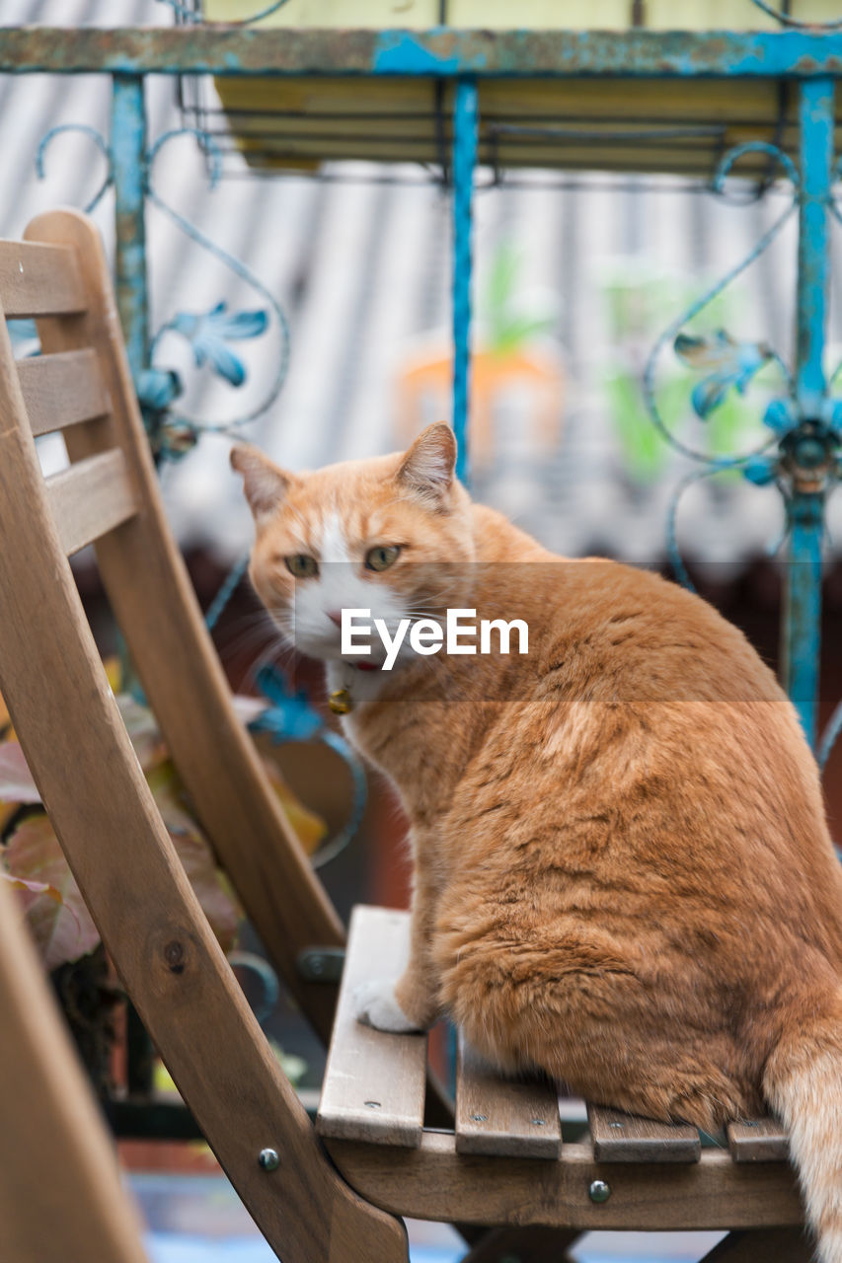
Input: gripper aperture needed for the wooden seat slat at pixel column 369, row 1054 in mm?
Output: roughly 59mm
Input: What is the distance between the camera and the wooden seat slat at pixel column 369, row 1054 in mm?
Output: I'd say 1058mm.
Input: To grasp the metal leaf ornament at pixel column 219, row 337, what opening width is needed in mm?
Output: 65mm or so.
